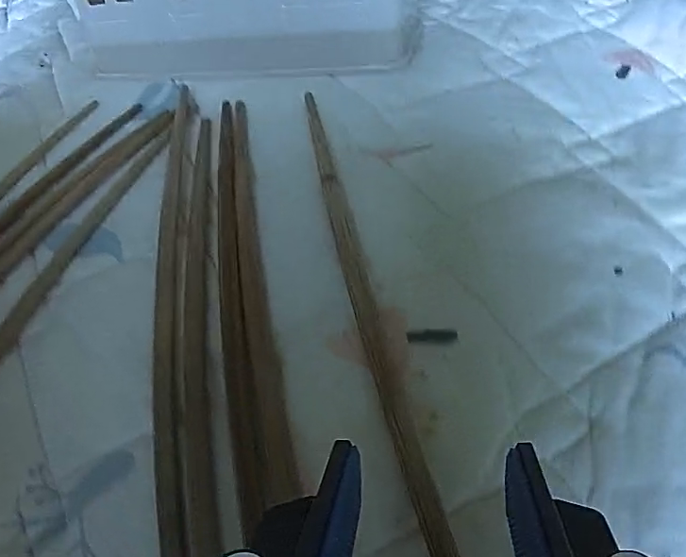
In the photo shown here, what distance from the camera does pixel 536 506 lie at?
90mm

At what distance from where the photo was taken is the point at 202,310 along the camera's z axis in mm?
187

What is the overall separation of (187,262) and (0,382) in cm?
8.4

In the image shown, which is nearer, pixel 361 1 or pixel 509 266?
pixel 509 266

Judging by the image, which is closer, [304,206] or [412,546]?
[412,546]

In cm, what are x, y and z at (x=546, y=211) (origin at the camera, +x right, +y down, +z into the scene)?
(7.2, -2.5, 19.9)

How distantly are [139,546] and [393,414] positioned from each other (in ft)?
0.27

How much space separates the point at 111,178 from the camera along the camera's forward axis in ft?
0.81

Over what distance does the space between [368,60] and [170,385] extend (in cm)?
18.2

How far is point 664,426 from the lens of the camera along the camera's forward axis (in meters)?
0.14

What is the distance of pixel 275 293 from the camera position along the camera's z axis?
191 mm

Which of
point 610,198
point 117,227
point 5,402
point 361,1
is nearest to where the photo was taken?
point 5,402

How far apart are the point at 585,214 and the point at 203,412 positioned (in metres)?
0.14

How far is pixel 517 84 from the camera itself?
25.4 cm

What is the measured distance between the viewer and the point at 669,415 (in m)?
0.14

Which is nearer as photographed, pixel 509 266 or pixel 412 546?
pixel 412 546

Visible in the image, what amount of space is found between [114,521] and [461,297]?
125mm

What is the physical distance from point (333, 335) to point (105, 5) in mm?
235

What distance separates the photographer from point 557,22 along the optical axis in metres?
0.29

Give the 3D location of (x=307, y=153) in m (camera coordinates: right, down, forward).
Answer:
(-0.016, -0.052, 0.238)

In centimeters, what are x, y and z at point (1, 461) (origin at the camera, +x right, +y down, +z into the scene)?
(-11.6, 5.7, 16.2)

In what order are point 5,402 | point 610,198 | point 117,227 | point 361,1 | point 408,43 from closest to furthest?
point 5,402, point 610,198, point 117,227, point 361,1, point 408,43

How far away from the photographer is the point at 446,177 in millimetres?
217
